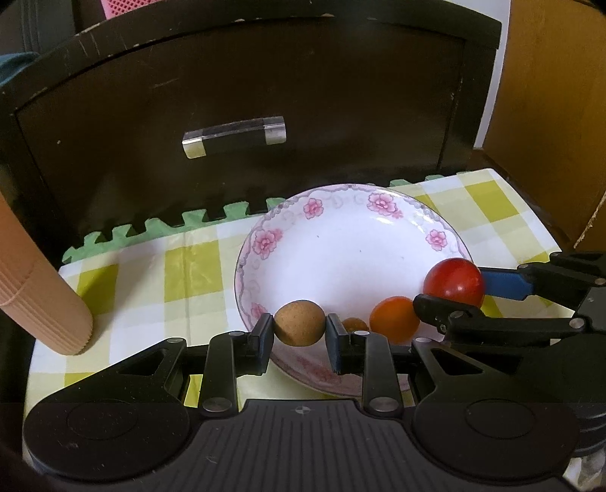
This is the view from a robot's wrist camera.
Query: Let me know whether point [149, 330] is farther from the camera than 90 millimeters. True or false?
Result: True
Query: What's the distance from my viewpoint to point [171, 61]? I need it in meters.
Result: Around 0.170 meters
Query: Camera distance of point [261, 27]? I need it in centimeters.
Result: Around 16.5 centimeters
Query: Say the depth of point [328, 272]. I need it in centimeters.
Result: Around 23.0 centimeters
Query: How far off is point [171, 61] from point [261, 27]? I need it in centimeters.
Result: Around 7.6 centimeters
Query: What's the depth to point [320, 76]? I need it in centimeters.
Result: Around 20.7 centimeters
